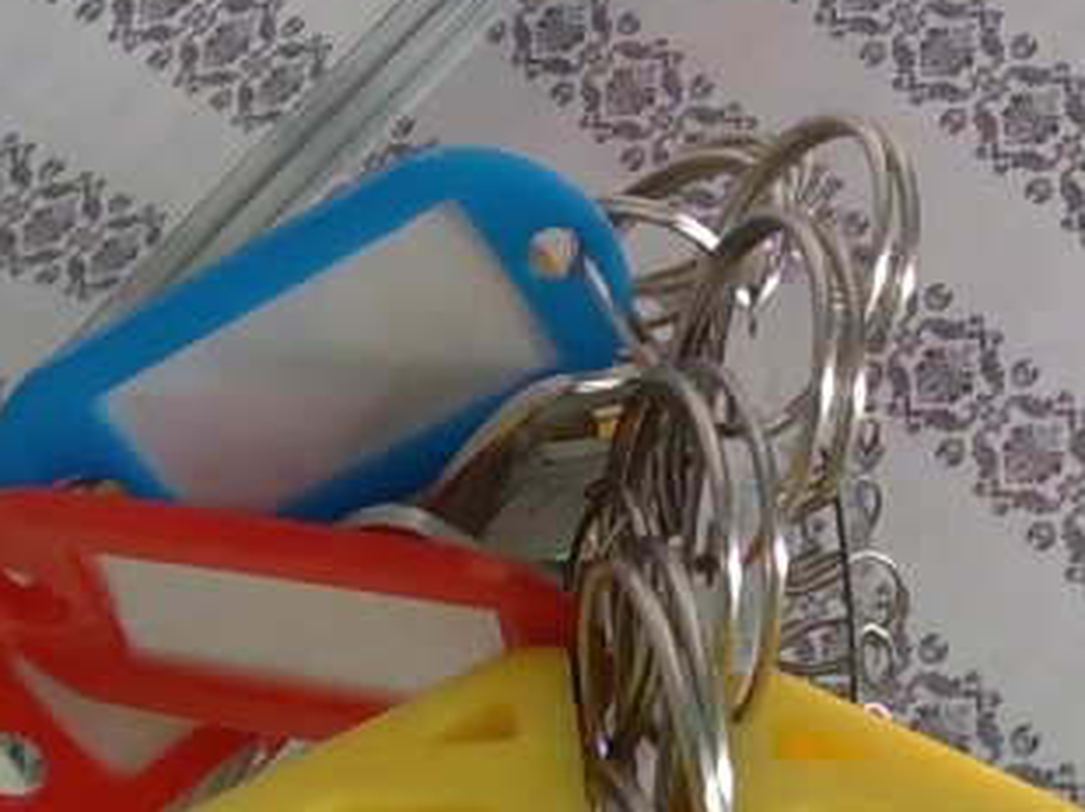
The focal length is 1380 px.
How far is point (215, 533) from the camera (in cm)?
10.1
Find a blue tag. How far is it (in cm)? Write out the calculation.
Pixel: (313, 376)
Endpoints: (127, 487), (600, 214)
Size in the image = √((600 − 127)² + (487 − 214)²) = 546 px
Actual size ≈ 4.4 cm
Depth = focal length × actual size / size in the image = 1380 × 4.4 / 546 = 11.1 cm
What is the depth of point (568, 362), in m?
0.109
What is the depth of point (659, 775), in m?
0.076
